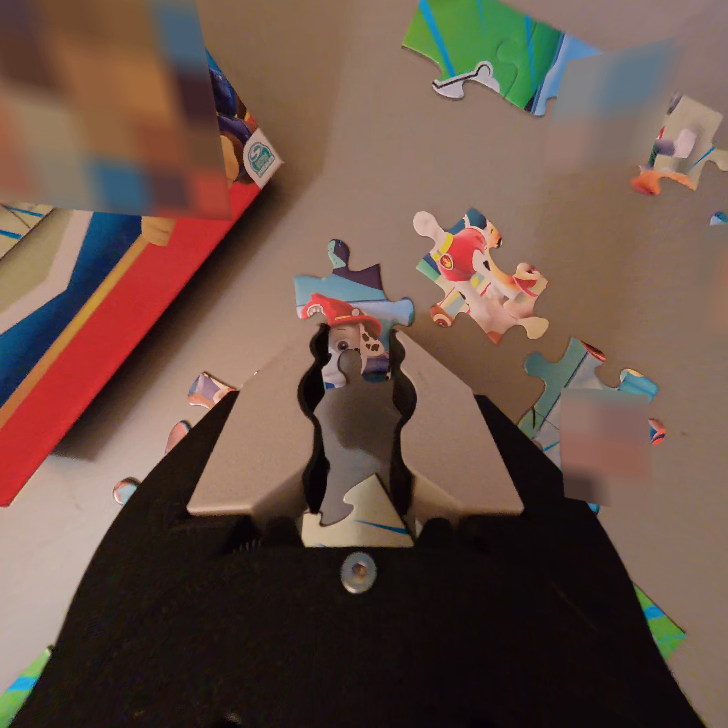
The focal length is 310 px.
distant one of the spot at pixel (429, 379), the grey table near (394, 157): the grey table near (394, 157)
the spot at pixel (464, 124) camera distance: 6.2 inches
the red helmet near (341, 313) camera depth: 6.1 inches
